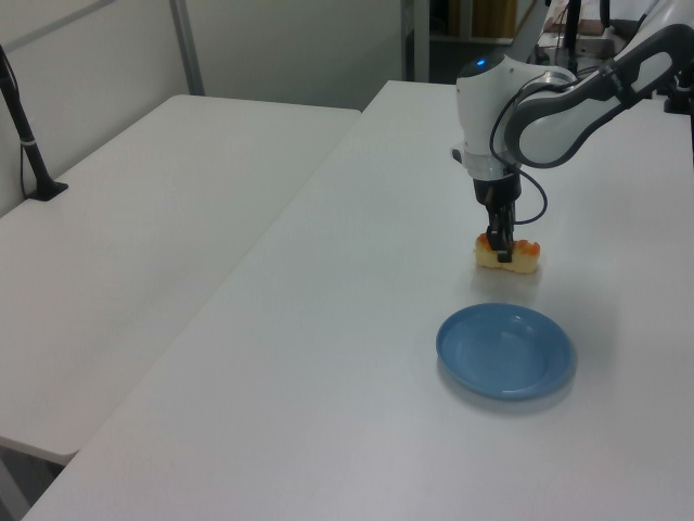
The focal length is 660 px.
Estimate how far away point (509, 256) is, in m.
1.15
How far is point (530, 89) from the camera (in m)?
0.93
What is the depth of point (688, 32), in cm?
80.1
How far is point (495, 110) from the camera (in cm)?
97.0
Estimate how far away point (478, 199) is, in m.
1.09
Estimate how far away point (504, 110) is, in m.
0.97
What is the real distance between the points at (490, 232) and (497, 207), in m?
0.04
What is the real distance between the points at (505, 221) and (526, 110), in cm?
25.9
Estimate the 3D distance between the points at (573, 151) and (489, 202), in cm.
19.8
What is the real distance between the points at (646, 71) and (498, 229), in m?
0.34
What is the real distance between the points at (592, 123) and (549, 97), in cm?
6.7
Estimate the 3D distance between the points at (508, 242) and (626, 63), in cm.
37.6
